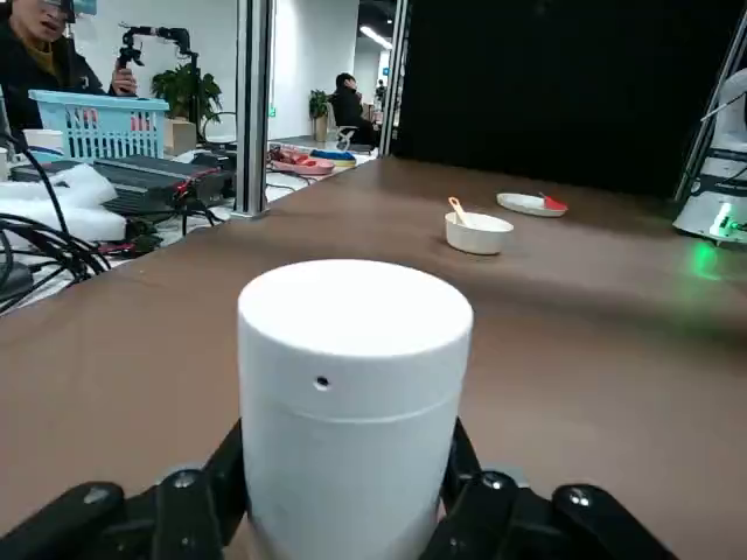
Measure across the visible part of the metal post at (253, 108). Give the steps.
Actual size ≈ 4.7 cm
Opposite edges: (238, 108), (267, 109)
Apparent size = √((267 − 238)² + (109 − 108)²) = 29 px
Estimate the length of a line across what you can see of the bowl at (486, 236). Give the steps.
Actual size ≈ 10.7 cm
Opposite edges: (446, 233), (510, 233)
Apparent size = 510 − 446 = 64 px
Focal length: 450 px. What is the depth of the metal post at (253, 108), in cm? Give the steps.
Distance = focal length × actual size ÷ apparent size = 450 × 4.7 ÷ 29 = 72.9 cm
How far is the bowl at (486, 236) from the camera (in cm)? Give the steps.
Distance = focal length × actual size ÷ apparent size = 450 × 10.7 ÷ 64 = 75.2 cm
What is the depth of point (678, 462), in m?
0.338
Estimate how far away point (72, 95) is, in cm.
99.9
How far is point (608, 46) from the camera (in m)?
1.605
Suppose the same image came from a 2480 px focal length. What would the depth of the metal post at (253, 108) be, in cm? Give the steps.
Distance = focal length × actual size ÷ apparent size = 2480 × 4.7 ÷ 29 = 401.9 cm
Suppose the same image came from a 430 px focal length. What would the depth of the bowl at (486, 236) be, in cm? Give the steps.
Distance = focal length × actual size ÷ apparent size = 430 × 10.7 ÷ 64 = 71.9 cm
